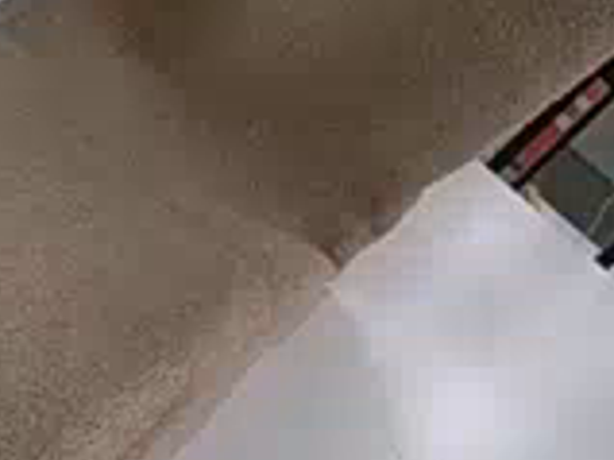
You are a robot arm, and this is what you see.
1. Please report the distance between the lens and the surface at (426, 345).
41.2 cm
2. Nearer to camera: the surface at (380, 446), or the surface at (449, 25)?
the surface at (380, 446)
3. Please estimate how far the surface at (449, 25) lies from the surface at (36, 5).
17.8 cm
4. what depth is the surface at (36, 5) at
36.2 cm
5. What's the distance from my viewpoint to the surface at (473, 106)?
37.6 cm
6. At what distance from the camera does the surface at (407, 361) appear?
38.5 cm
